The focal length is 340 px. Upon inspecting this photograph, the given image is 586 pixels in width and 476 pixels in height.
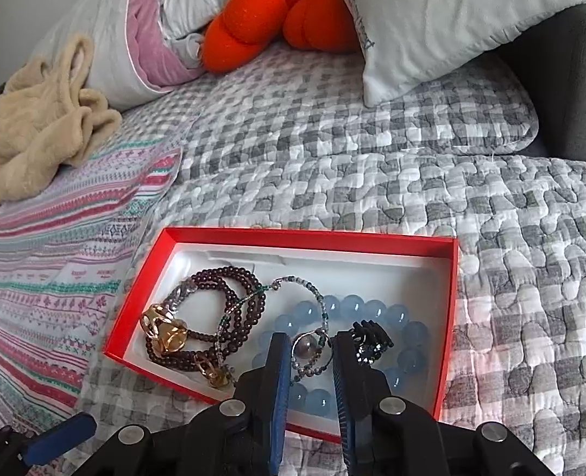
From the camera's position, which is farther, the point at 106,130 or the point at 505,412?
the point at 106,130

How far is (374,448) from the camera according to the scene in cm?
6.1

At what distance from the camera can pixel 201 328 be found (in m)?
0.18

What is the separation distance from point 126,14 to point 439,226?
2.777ft

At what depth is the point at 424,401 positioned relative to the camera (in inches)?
4.39

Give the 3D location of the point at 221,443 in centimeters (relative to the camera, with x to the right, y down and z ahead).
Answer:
(-1.7, 4.6, 6.4)

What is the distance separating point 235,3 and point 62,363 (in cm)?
63.0

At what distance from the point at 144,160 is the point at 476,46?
527mm

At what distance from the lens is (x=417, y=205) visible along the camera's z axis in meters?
0.23

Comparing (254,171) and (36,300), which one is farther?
(36,300)

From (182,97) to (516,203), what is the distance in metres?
0.73

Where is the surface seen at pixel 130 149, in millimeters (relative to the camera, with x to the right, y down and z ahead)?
(-315, -173, 575)

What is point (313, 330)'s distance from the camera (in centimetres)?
14.8

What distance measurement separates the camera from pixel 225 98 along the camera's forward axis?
519 millimetres

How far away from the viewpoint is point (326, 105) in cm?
38.7

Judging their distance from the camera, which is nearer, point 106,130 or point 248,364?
point 248,364

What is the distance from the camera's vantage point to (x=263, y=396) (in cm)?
8.2

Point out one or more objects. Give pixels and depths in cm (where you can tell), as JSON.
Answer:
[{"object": "orange plush", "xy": [279, 6], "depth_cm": 50.7}, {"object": "dark red bead bracelet", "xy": [225, 288]}, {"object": "beige blanket", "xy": [30, 131]}, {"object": "gold ring", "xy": [165, 331]}, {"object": "light blue bead bracelet", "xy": [366, 310]}]
